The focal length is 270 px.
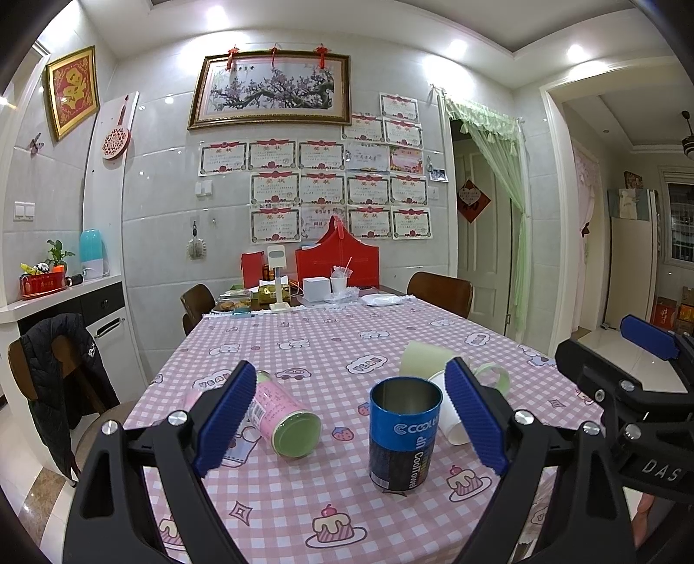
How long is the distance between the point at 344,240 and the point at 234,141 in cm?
85.4

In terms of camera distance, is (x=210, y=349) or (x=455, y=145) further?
(x=455, y=145)

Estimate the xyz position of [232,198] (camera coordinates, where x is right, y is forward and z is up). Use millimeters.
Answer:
(-627, 1287, 492)

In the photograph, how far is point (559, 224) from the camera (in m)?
1.625

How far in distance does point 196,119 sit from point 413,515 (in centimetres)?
177.2

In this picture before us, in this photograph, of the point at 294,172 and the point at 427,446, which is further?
the point at 294,172

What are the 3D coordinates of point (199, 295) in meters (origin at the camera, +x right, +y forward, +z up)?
(-0.639, 1.019, -0.025)

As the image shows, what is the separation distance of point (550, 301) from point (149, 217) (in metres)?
2.962

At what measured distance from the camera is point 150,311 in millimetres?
1241

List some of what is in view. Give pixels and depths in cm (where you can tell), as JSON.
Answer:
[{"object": "pink can", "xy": [282, 417], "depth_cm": 25.9}, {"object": "black jacket", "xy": [47, 377]}, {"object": "blue open-topped can", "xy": [404, 434], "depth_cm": 19.4}, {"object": "pink checked tablecloth", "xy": [330, 347], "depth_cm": 61.2}]

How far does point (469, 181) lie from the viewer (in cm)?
222.8

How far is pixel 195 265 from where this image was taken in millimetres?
1288

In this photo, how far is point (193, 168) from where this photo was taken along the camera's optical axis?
118.7 cm

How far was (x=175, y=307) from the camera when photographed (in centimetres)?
128.6

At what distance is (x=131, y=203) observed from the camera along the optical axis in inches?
43.33

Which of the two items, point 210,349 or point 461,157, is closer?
point 210,349

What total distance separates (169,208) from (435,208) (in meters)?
1.614

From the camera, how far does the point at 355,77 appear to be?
1.324m
